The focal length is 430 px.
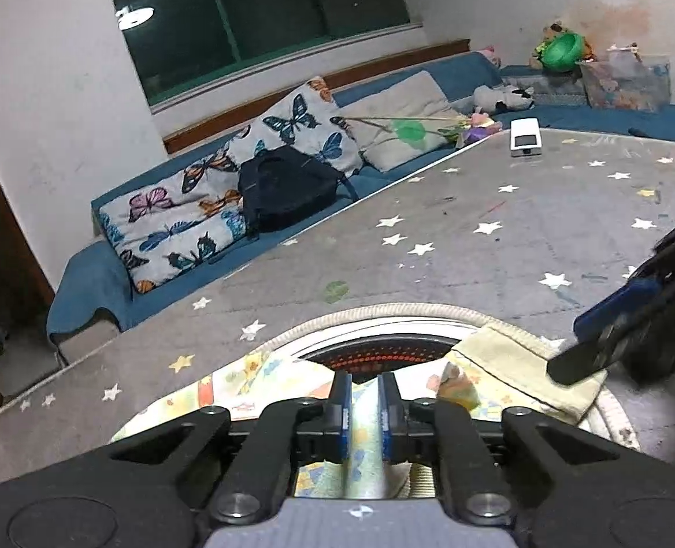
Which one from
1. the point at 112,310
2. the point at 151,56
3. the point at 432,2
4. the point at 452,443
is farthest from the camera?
the point at 432,2

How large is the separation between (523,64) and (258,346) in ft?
9.017

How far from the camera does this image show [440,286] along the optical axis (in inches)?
14.06

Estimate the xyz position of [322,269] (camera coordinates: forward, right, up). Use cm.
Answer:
(45.1, -1.5, 0.5)

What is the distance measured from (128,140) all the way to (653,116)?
95.54 inches

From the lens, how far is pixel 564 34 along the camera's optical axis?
6.185 ft

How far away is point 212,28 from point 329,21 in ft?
2.820

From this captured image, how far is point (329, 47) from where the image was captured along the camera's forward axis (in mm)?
2647

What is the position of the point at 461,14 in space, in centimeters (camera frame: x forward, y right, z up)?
(255.1, 84.8, 184.4)

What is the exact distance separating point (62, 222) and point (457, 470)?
2.107m

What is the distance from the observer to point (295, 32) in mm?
2670

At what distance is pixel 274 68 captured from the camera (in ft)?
8.224

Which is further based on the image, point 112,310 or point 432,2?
point 432,2

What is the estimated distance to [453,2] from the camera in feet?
8.358

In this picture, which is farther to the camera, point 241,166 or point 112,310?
point 241,166

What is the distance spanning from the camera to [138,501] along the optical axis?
5.6 centimetres

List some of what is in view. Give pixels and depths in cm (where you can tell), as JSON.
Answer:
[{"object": "patterned garment", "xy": [505, 379]}, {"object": "star-printed tabletop", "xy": [478, 228], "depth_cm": 42.5}, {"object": "round basket", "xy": [390, 319], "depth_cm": 34.0}]

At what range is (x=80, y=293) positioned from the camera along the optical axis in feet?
3.759
